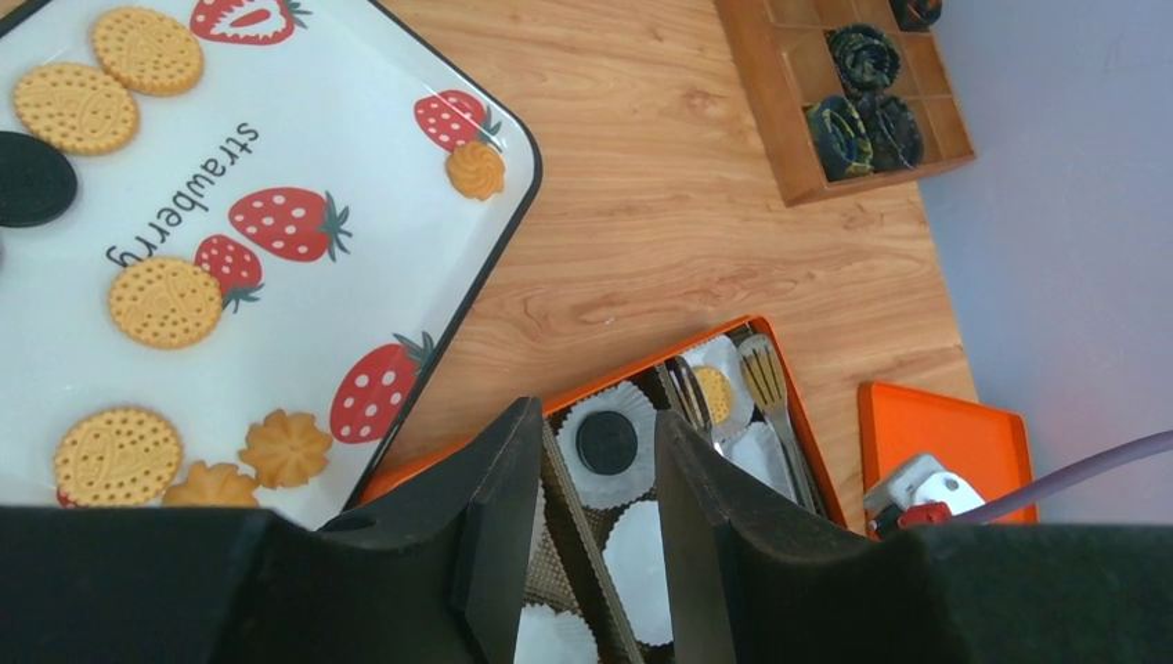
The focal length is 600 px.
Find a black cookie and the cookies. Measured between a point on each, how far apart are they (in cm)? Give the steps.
Black cookie: pixel (607, 440), depth ≈ 42.0 cm
Cookies: pixel (165, 303), depth ≈ 30.4 cm
Gap in the image plane ≈ 24.7 cm
Depth gap = 42.0 − 30.4 = 11.6 cm
Distance = √(gap in the image plane² + depth gap²) = √(24.7² + 11.6²) = 27.3 cm
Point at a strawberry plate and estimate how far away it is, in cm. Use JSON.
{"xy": [363, 86], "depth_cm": 39.0}
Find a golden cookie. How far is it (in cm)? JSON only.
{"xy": [711, 394], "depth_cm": 47.7}
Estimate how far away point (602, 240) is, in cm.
47.3
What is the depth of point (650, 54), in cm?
54.7
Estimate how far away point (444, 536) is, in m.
0.065
